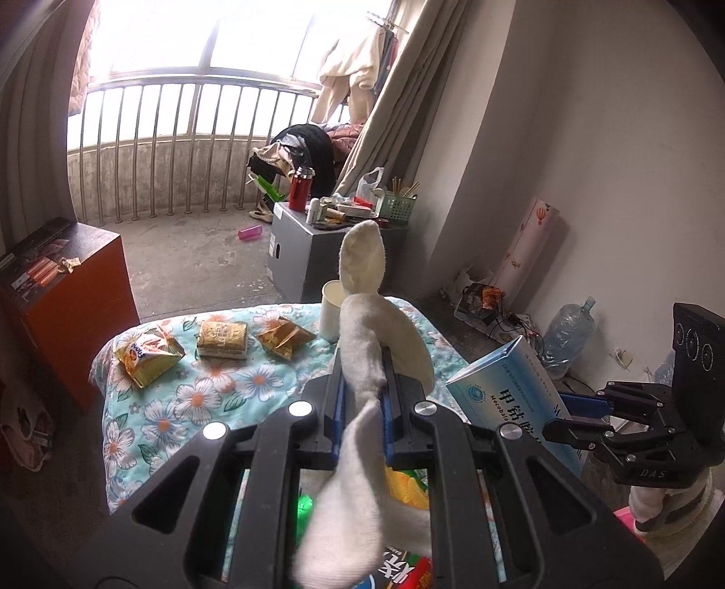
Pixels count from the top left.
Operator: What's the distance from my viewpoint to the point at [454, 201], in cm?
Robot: I'd estimate 126.8 centimeters.
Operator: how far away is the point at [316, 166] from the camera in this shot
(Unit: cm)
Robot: That's 134.9 centimeters.
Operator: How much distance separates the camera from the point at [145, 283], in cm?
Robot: Somewhere near 105.5 centimeters.
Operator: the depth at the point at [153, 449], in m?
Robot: The depth is 0.207 meters.
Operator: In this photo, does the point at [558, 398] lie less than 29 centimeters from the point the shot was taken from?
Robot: Yes.
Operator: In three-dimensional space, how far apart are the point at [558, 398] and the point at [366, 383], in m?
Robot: Approximately 0.162 meters.
